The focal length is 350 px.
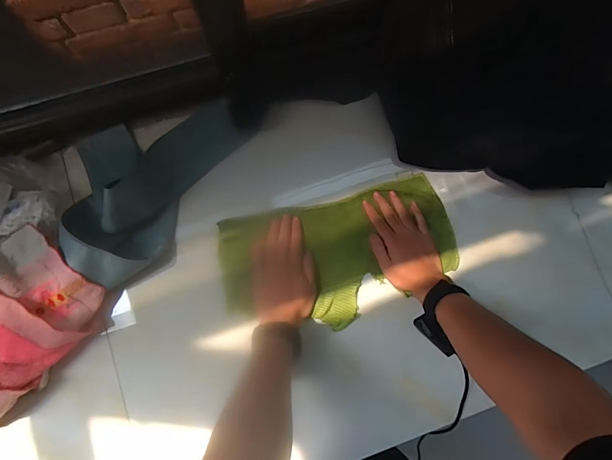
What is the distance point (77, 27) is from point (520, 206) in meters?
0.96

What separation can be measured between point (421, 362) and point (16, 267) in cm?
59.6

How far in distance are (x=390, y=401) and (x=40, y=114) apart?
677mm

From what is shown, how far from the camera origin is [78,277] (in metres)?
0.49

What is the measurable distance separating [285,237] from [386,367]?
261 millimetres

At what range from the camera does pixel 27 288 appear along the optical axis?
479 mm

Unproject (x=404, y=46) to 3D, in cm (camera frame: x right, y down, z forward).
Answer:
(16.8, -31.1, 59.9)

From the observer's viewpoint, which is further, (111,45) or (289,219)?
(111,45)

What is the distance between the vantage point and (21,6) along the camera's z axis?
0.67 metres

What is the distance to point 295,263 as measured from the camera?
551 millimetres

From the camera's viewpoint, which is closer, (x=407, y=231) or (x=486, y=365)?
(x=486, y=365)

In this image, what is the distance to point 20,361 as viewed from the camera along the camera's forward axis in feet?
1.53

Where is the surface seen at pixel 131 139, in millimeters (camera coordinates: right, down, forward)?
(-282, -146, 569)

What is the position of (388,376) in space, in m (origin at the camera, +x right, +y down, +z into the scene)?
(0.131, 0.230, 0.556)

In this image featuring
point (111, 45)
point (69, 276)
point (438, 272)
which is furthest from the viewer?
point (111, 45)

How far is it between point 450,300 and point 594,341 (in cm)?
31.1

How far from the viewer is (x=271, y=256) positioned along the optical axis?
0.56m

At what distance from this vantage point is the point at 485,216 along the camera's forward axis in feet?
2.06

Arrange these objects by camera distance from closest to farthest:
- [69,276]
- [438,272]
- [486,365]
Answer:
[486,365] → [69,276] → [438,272]

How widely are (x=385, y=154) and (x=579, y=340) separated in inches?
17.17

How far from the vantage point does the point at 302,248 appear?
1.837ft

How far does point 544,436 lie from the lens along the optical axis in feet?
1.08
